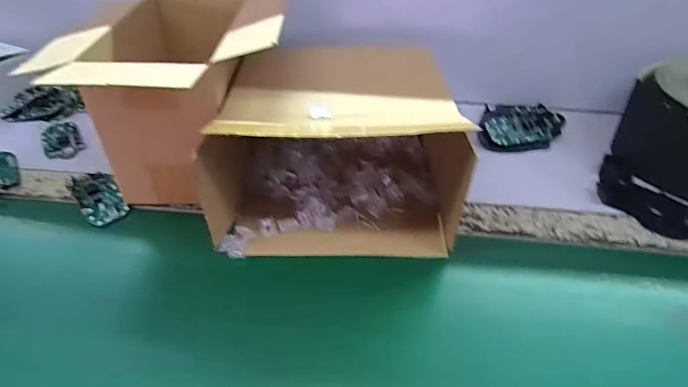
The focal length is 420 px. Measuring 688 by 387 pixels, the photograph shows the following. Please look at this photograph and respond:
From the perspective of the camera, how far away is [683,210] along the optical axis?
47.9 centimetres

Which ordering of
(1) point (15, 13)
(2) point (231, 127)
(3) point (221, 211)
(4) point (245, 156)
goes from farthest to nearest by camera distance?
(1) point (15, 13) → (4) point (245, 156) → (3) point (221, 211) → (2) point (231, 127)

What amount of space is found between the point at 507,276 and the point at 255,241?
260 mm

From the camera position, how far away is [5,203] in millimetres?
497

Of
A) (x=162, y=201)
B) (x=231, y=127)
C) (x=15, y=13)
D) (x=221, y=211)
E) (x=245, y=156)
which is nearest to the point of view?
(x=231, y=127)

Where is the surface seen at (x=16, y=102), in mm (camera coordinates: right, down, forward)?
(-474, -132, 612)

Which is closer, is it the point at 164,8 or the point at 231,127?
the point at 231,127

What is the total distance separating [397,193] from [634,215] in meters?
0.268

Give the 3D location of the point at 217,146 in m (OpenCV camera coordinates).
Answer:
(-0.137, -0.051, 0.458)

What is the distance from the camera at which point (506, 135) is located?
569mm

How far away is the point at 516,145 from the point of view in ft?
1.862

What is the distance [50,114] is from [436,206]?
545mm

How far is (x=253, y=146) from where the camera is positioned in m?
0.529

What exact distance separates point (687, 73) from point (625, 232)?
240mm

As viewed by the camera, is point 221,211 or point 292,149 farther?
point 292,149

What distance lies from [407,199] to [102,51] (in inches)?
13.83

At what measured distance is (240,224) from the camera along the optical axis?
45.5cm

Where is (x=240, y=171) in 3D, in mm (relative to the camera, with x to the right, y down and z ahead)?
(-124, -26, 505)

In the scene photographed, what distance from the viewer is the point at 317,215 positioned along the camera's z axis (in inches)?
17.97

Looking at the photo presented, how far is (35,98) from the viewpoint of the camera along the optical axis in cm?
60.6

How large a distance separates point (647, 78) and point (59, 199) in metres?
0.714

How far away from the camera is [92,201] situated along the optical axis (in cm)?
47.5

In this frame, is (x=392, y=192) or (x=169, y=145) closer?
(x=169, y=145)
